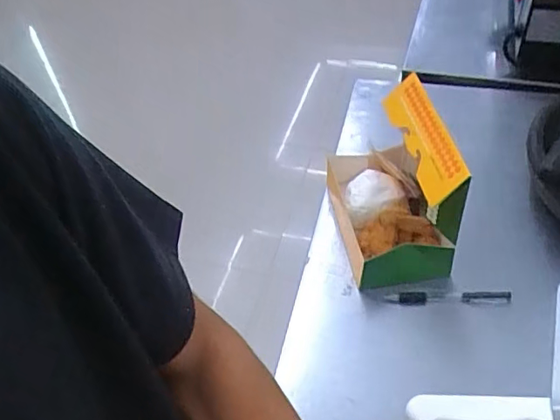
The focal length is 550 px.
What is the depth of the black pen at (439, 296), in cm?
62.1
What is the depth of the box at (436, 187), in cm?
63.0
